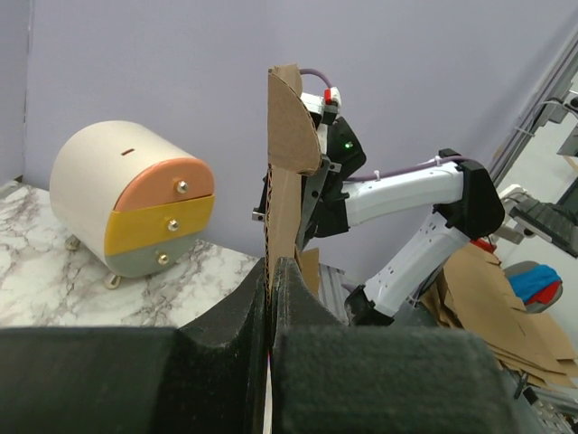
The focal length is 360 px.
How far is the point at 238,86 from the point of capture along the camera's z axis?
0.75 metres

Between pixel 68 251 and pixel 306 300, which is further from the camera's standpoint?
pixel 68 251

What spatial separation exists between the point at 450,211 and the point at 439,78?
0.35 m

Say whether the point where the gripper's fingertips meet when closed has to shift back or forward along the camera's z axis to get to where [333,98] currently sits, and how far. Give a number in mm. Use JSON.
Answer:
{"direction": "forward", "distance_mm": 219}

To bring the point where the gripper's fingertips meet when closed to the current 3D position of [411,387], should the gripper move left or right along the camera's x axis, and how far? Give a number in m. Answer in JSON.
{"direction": "right", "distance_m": 0.017}

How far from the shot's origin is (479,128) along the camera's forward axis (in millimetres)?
794

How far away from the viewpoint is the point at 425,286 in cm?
96.9

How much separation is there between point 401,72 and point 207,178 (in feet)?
1.50

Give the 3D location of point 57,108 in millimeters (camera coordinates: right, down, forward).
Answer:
(-512, -246, 763)

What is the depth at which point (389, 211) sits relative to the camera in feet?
1.70

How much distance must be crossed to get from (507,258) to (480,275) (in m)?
0.92

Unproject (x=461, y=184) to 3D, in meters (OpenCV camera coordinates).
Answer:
(0.250, -0.054, 0.519)

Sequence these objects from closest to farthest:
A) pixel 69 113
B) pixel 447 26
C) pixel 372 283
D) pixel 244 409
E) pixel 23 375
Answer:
pixel 23 375 → pixel 244 409 → pixel 372 283 → pixel 447 26 → pixel 69 113

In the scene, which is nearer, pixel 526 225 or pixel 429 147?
pixel 526 225

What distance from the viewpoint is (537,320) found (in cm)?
116.1

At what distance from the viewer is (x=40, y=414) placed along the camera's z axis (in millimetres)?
29

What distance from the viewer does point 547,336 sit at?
1.09 m

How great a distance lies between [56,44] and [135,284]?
0.51 m

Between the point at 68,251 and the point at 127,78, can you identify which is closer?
the point at 68,251

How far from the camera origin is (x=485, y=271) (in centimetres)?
125.2

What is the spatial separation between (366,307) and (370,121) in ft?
1.33

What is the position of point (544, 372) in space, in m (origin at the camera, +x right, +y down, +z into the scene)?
(0.663, 0.398, 0.922)

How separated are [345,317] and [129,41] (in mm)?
747

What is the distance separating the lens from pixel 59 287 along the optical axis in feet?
1.92

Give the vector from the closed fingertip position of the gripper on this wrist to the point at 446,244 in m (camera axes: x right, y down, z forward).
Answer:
(0.255, 0.018, 0.418)

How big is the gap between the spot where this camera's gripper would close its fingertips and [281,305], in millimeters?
57

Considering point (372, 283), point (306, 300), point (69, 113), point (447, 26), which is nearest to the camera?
point (306, 300)
